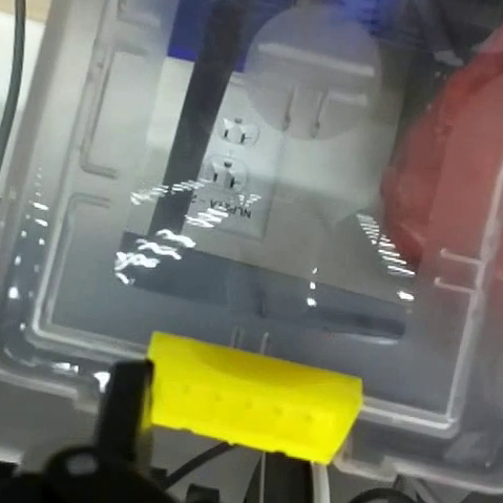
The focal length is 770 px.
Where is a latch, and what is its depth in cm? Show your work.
Location: (255, 397)
Edges: (239, 445), (260, 355)
Apparent size = sqrt((260 - 239)^2 + (445 - 355)^2) = 92 px
Actual size ≈ 2.2 cm
Depth = focal length * actual size / apparent size = 770 * 2.2 / 92 = 18.4 cm
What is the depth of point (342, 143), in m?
0.20
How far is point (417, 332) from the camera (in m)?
0.20
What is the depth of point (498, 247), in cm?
20.0
